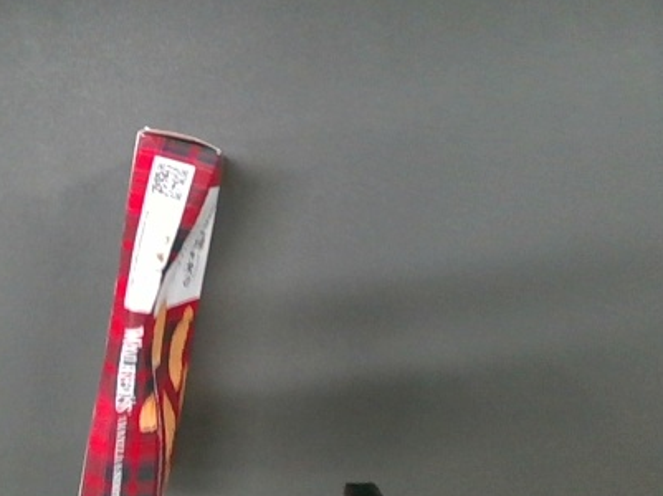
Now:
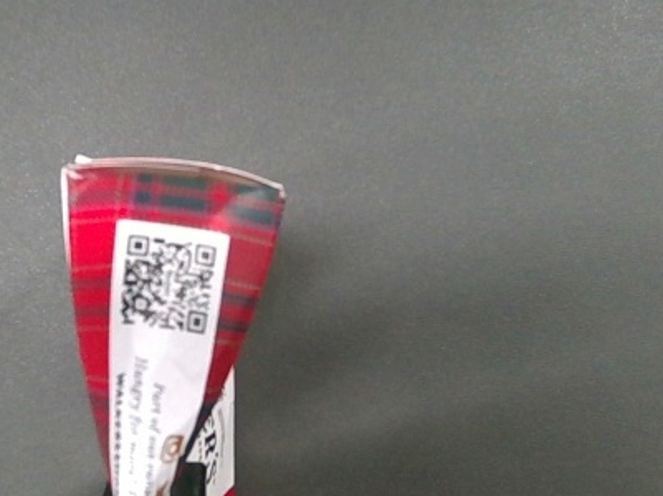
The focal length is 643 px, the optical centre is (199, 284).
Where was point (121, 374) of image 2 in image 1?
[147, 211]
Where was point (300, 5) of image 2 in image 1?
[278, 47]
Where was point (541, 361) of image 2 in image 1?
[369, 263]
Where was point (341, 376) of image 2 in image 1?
[262, 251]
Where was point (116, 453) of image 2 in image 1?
[145, 242]
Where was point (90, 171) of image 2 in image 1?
[148, 134]
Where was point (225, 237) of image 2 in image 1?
[194, 167]
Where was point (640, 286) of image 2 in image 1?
[430, 233]
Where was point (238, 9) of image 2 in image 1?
[245, 43]
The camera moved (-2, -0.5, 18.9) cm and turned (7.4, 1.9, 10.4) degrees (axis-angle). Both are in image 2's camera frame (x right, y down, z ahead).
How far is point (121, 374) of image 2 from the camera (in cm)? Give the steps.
Match in image 1: (147, 211)
Lens distortion: small
Corrected for the turn = (147, 211) rotated by (-7.4, -1.9, -10.4) degrees = (121, 306)
Shift in y = 306 - 374 = -68 px
Pixels from centre = 306 - 284 = 22 px
Depth = (focal length * move down - pixels from centre * move ahead) / shift = (643 * (-0.5) - 22 * 18.9) / (-68) = (-321.5 - 415.8) / (-68) = -737.3 / (-68) = 10.8 cm
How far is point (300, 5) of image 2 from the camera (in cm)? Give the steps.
Match in image 1: (278, 47)
Lens distortion: small
Corrected for the turn = (278, 47) rotated by (-7.4, -1.9, -10.4) degrees = (219, 130)
Shift in y = 130 - 5 = 125 px
Pixels from centre = 130 - 284 = -154 px
Depth = (focal length * move down - pixels from centre * move ahead) / shift = (643 * (-0.5) - (-154) * 18.9) / 125 = (-321.5 - (-2910.6)) / 125 = 2589.1 / 125 = 20.7 cm
